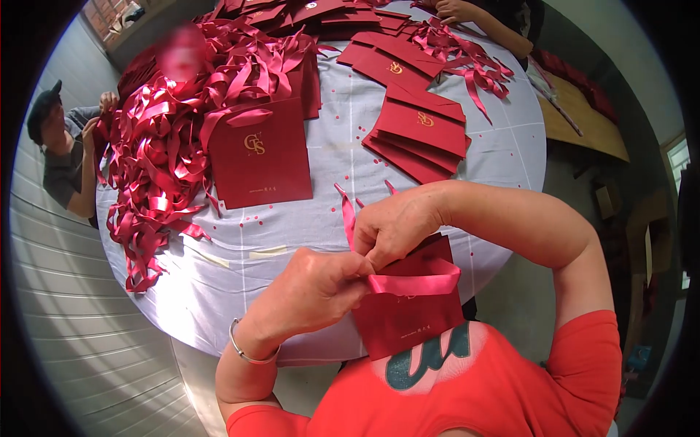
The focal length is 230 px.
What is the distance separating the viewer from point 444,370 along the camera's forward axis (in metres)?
0.186

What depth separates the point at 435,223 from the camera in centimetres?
19.3

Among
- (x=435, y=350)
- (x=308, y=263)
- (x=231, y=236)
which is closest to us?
(x=308, y=263)

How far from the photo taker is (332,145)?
1.051ft

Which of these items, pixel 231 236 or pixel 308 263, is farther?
pixel 231 236

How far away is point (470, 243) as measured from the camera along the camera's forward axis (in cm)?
29.9

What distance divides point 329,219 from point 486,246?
237mm

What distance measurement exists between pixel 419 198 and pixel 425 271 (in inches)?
3.61

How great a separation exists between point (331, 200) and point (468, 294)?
238 millimetres

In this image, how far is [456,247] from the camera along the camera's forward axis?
0.298 metres

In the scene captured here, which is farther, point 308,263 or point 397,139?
point 397,139

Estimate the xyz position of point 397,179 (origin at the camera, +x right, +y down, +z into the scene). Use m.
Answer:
(0.059, -0.058, 0.311)

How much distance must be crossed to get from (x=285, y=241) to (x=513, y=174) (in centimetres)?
39.5

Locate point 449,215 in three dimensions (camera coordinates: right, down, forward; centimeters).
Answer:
(8.5, -0.5, 19.0)

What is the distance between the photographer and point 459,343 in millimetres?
215

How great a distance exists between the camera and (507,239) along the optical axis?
7.48 inches

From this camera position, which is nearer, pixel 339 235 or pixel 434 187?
pixel 434 187

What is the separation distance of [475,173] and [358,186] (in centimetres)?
19.0

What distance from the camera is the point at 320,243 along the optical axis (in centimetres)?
29.3

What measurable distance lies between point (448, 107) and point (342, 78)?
196 millimetres

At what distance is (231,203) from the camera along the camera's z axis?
0.298 metres

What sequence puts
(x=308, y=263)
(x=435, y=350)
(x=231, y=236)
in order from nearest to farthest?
(x=308, y=263)
(x=435, y=350)
(x=231, y=236)

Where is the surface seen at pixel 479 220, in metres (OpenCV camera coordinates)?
(0.116, -0.001, 0.186)
